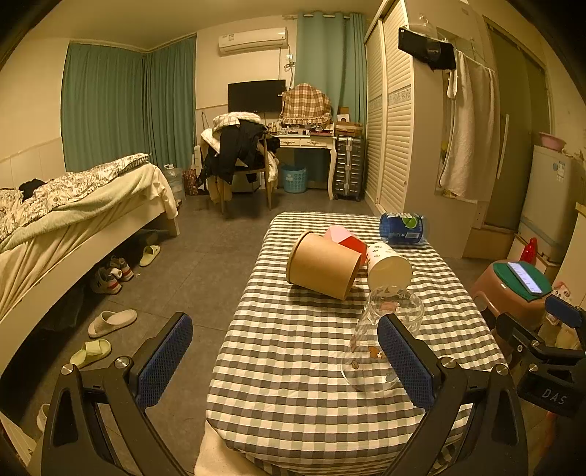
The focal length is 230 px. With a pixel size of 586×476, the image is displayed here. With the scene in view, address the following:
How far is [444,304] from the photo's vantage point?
11.23 inches

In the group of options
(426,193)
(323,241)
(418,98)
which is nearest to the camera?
(323,241)

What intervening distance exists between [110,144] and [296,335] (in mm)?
3369

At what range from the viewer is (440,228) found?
125.9cm

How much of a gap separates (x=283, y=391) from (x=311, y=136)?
238.5 cm

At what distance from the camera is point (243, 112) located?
5.271 ft

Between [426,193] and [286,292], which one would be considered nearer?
[286,292]

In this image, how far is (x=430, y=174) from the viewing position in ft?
3.619

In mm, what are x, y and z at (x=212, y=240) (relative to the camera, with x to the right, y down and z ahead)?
(-532, -81, 1610)

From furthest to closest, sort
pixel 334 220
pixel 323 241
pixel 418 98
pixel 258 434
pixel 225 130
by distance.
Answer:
pixel 225 130 > pixel 418 98 > pixel 334 220 > pixel 323 241 > pixel 258 434

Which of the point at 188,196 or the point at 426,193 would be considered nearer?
the point at 426,193

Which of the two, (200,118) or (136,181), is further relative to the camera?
(200,118)

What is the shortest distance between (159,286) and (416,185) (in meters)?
1.623

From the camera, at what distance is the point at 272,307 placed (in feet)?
1.017

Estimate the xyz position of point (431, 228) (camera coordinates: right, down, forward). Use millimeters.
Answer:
(984, -152, 1274)

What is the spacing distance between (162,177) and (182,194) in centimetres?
122.7

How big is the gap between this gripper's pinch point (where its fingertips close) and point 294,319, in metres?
0.168

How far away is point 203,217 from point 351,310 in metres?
1.948

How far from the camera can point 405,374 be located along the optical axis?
0.073 m

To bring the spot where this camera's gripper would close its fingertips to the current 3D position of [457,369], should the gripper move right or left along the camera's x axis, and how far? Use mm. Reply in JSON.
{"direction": "right", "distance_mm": 63}

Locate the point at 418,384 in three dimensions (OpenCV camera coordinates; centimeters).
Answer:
(5.0, 4.9, 6.2)

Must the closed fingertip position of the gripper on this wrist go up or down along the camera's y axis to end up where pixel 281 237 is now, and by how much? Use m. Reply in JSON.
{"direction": "up", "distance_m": 0.066}

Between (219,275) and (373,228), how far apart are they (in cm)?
93.0

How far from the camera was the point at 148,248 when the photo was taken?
140.0 cm

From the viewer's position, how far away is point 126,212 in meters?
1.085

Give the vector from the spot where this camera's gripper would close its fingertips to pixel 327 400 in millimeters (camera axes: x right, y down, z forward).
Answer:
(42, 111, 53)

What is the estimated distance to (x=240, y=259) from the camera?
4.523ft
